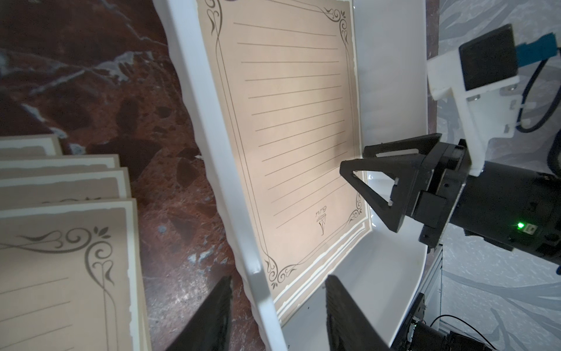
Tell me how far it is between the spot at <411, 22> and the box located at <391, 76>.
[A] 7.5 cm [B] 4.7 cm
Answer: B
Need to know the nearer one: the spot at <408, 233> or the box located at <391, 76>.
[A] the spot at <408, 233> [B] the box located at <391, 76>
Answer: B
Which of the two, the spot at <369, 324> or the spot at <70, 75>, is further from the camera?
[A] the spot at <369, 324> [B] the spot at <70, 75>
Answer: B
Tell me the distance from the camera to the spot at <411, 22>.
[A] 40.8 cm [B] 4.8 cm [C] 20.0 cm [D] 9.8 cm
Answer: C
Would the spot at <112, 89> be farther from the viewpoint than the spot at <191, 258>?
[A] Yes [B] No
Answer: B
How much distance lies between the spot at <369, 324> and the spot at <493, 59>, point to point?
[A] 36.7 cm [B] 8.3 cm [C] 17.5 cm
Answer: C
